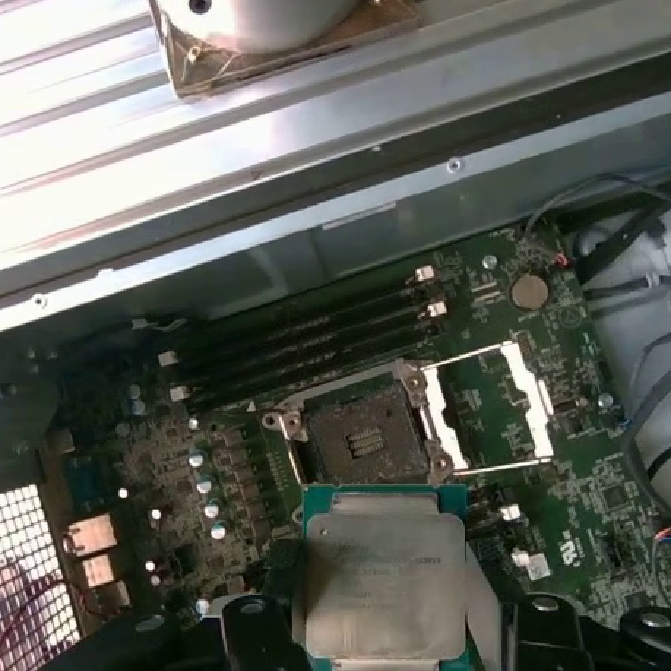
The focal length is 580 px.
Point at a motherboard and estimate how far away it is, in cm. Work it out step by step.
Pixel: (446, 364)
Opposite edges: (118, 550), (622, 410)
Size in the image = sqrt((622 - 118)^2 + (550 - 410)^2) = 523 px
Real size ≈ 28.5 cm
Depth = focal length * real size / size in the image = 580 * 28.5 / 523 = 31.6 cm
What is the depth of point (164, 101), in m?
0.37
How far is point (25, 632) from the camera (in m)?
0.25
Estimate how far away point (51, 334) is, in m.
0.25
